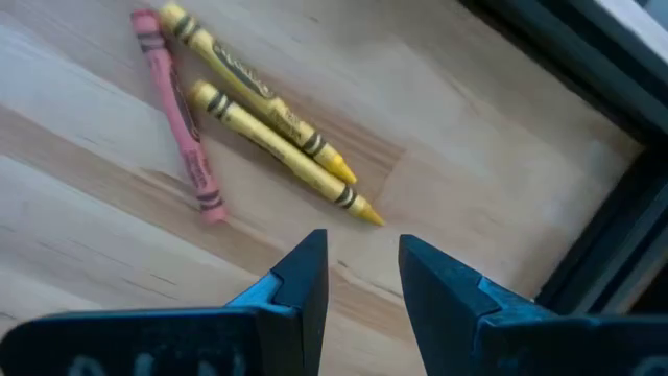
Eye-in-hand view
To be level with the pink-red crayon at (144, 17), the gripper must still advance 1.5 inches.
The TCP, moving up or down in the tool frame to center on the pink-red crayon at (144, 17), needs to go 2.8 inches up.
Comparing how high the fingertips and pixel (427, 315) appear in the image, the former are higher.
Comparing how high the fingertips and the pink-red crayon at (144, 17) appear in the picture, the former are lower.
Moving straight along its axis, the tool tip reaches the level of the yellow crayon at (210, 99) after 1.4 inches.
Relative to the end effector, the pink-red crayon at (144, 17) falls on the left.
